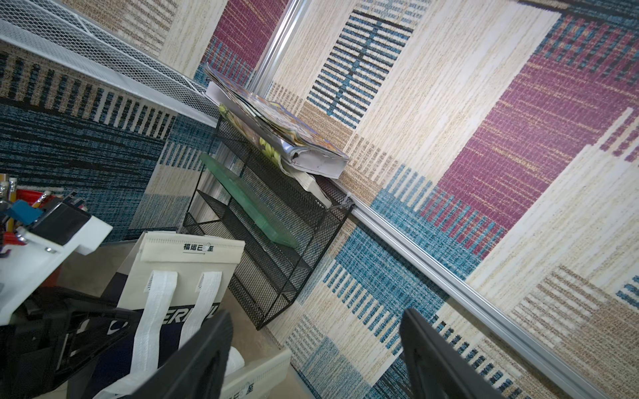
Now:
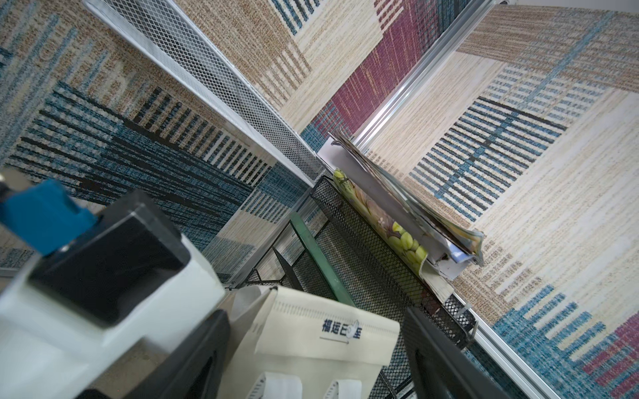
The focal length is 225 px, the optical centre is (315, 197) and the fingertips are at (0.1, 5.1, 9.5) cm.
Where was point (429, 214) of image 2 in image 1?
[267, 122]
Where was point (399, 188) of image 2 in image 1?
[250, 108]
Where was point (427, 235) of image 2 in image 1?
[273, 140]
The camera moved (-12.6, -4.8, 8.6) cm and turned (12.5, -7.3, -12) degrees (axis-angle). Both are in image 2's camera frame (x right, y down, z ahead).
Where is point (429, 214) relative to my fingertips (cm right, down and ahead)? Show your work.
Match in image 1: (267, 122)
Lens distortion: small
Without the rotation = (267, 122) rotated by (-12.5, 7.3, 12) degrees = (308, 169)
Parallax in x = 308 - 429 = -121 px
Pixels from centre = 308 - 315 = -7 px
Depth = (focal length * move right - pixels from centre * move ahead) / parallax = (225 * (-12.6) - (-7) * 8.6) / (-121) = (-2835 - (-60.2)) / (-121) = -2774.8 / (-121) = 22.9 cm
Right of the camera = (x - centre x) * depth / focal length = (429 - 315) * 22.9 / 225 = 11.6 cm
Down from the camera = (y - centre y) * depth / focal length = (214 - 197) * 22.9 / 225 = 1.7 cm
Offset = (right, down, depth) - fingertips = (11.6, 1.7, 22.9) - (0.1, 5.1, 9.5) = (11.5, -3.4, 13.4) cm
If I closed now, would that point be between the fingertips? no
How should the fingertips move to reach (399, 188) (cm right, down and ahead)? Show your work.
Match in image 1: (250, 108)
Lens distortion: small
Without the rotation = (250, 108) rotated by (-12.5, 7.3, 12) degrees = (296, 155)
Parallax in x = 296 - 399 = -103 px
Pixels from centre = 296 - 315 = -19 px
Depth = (focal length * move right - pixels from centre * move ahead) / parallax = (225 * (-12.6) - (-19) * 8.6) / (-103) = (-2835 - (-163.4)) / (-103) = -2671.6 / (-103) = 25.9 cm
Right of the camera = (x - centre x) * depth / focal length = (399 - 315) * 25.9 / 225 = 9.7 cm
Down from the camera = (y - centre y) * depth / focal length = (188 - 197) * 25.9 / 225 = -1.0 cm
Offset = (right, down, depth) - fingertips = (9.7, -1.0, 25.9) - (0.1, 5.1, 9.5) = (9.6, -6.1, 16.4) cm
If I closed now, would that point be between the fingertips? no
